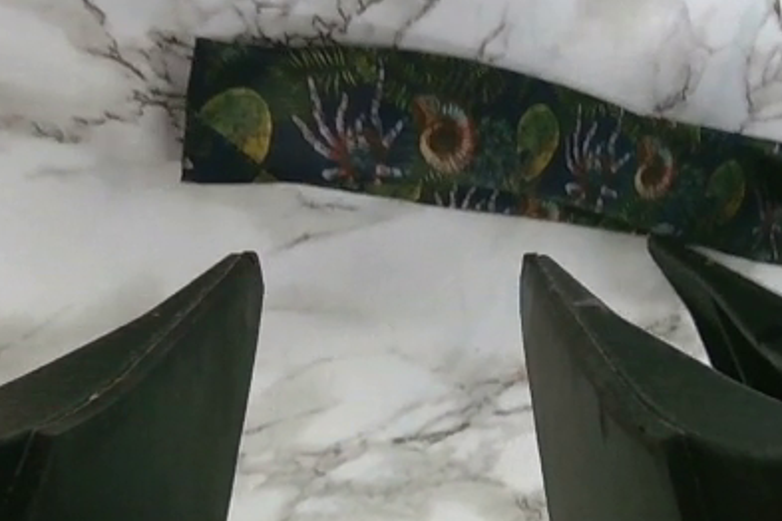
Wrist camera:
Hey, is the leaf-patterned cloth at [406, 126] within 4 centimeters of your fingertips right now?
No
